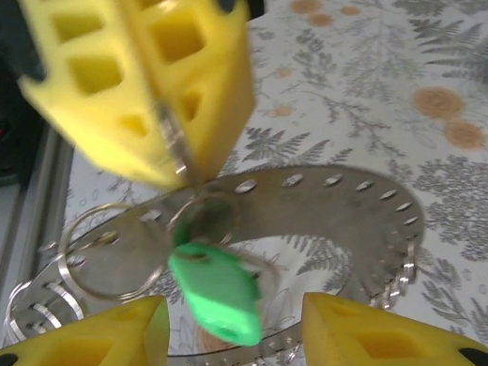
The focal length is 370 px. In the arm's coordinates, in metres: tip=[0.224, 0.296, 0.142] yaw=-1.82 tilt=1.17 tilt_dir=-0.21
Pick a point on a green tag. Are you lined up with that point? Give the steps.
Green tag: pixel (217, 294)
Where the gripper would land if lowered vertically: (235, 312)
Error right in the image ≈ -0.005 m
Error up in the image ≈ 0.003 m
Image right, in the arm's axes = (cos(yaw), sin(yaw)) = (cos(-1.82), sin(-1.82)) = (-0.247, -0.969)
Image up, in the arm's axes = (-sin(yaw), cos(yaw)) = (0.969, -0.247)
Move = error right · image right + error up · image up = -0.005 · (-0.247, -0.969) + 0.003 · (0.969, -0.247) = (0.004, 0.004) m
New position = tip + move = (0.224, 0.296) + (0.004, 0.004) = (0.228, 0.300) m
Length of the move = √(0.004² + 0.004²) = 0.006 m
Lined up (within 0.02 m)? 0.006 < 0.02, so yes
